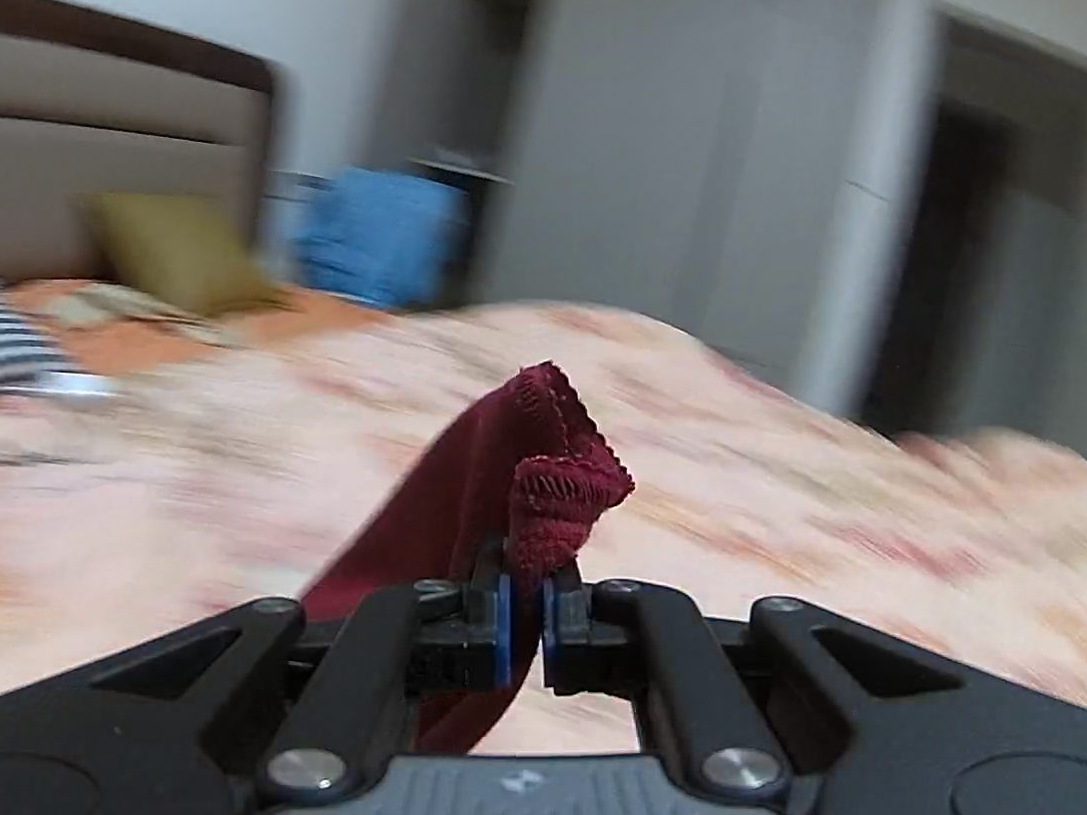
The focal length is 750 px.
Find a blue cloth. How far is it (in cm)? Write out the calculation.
Pixel: (374, 239)
Opposite edges: (307, 214), (448, 255)
Apparent size = sqrt((448 - 307)^2 + (255 - 214)^2) = 147 px
Physical size: about 51.6 cm
Depth = focal length * physical size / apparent size = 750 * 51.6 / 147 = 263.3 cm
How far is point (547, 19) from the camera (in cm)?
273.1
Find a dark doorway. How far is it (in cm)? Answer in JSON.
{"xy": [967, 153], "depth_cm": 364.0}
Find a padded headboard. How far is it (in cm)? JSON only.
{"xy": [42, 95], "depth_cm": 113.5}
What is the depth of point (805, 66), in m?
2.48
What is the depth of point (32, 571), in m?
0.40
